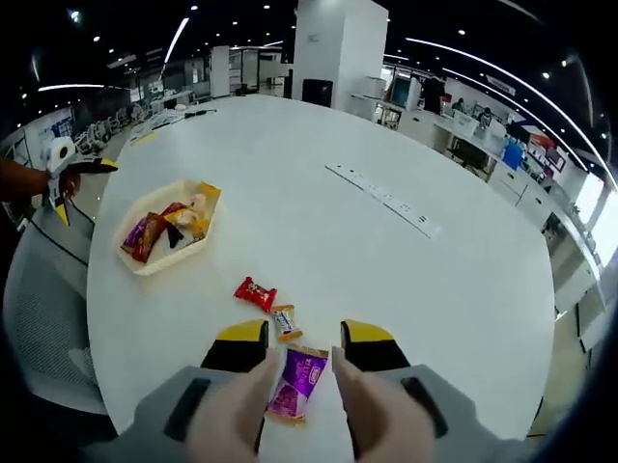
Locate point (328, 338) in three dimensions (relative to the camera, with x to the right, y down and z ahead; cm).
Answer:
(2.4, 11.3, 19.8)

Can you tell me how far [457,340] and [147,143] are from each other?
3.784 ft

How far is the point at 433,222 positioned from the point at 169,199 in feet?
1.730

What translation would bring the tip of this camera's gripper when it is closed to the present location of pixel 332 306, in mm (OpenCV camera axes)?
(19, 30, 99)

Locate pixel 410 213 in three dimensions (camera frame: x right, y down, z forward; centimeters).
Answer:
(20.6, -3.9, 36.5)

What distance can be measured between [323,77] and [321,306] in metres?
3.109

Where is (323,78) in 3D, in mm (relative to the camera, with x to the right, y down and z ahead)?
(246, -2203, 2284)

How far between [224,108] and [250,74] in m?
5.998

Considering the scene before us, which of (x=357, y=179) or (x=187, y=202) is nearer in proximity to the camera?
(x=187, y=202)

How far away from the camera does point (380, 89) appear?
1975mm

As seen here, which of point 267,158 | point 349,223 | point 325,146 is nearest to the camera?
point 349,223

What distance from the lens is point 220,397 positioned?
0.041 m

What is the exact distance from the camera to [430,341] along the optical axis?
18.9cm

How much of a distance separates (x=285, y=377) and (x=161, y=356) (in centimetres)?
14.4

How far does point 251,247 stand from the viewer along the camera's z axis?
281mm

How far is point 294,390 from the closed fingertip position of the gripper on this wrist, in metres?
0.088

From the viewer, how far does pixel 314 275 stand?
256 mm

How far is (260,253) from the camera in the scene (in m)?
0.275

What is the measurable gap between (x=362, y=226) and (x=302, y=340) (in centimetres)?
20.7

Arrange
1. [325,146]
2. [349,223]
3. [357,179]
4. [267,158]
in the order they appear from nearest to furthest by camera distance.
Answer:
[349,223] < [357,179] < [267,158] < [325,146]

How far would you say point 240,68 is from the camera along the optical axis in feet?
15.677

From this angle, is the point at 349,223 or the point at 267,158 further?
the point at 267,158

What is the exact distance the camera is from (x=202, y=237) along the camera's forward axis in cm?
26.7

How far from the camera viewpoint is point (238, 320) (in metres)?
0.204

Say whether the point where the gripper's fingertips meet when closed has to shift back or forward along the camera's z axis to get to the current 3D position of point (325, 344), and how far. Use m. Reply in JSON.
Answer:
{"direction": "forward", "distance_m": 0.065}

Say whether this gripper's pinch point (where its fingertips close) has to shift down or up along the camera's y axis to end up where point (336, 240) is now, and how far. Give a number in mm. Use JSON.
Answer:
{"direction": "up", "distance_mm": 44}

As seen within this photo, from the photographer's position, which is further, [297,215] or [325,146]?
[325,146]
